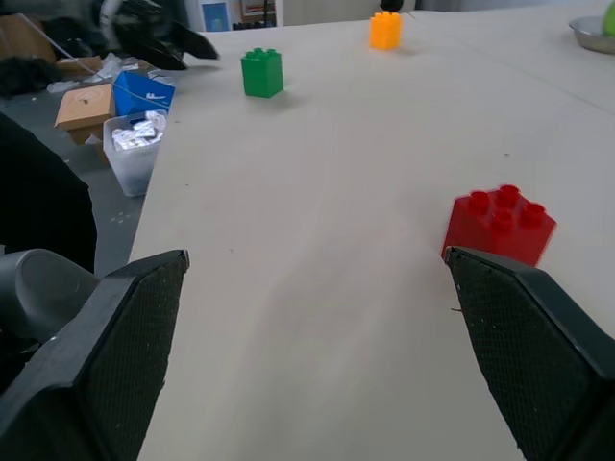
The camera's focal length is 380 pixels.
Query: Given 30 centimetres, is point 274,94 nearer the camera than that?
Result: nope
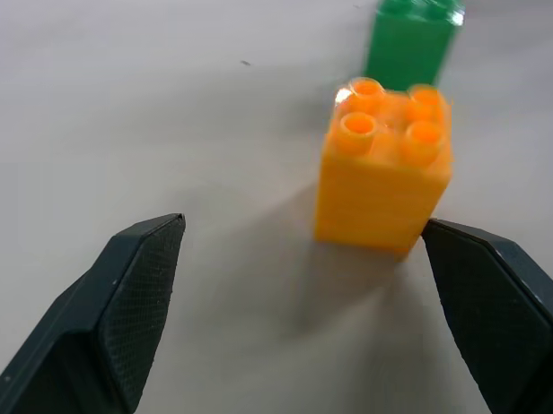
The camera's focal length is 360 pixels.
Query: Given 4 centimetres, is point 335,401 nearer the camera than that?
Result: nope
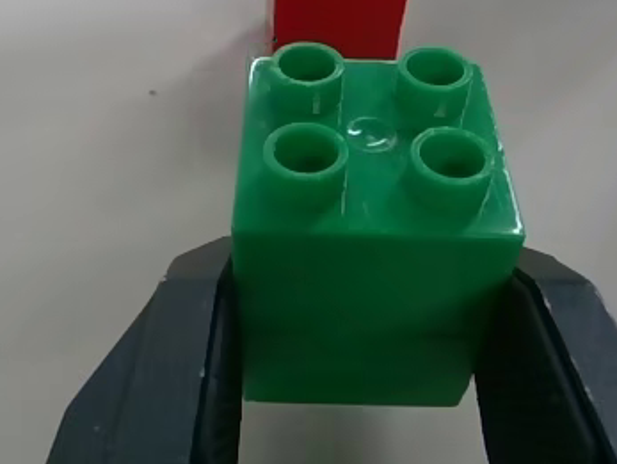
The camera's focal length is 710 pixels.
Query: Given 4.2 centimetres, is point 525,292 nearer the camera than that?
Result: nope
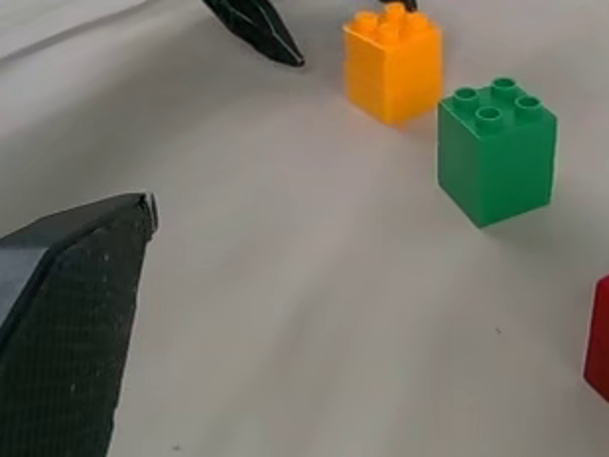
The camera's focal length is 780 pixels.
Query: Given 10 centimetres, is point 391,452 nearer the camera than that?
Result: nope
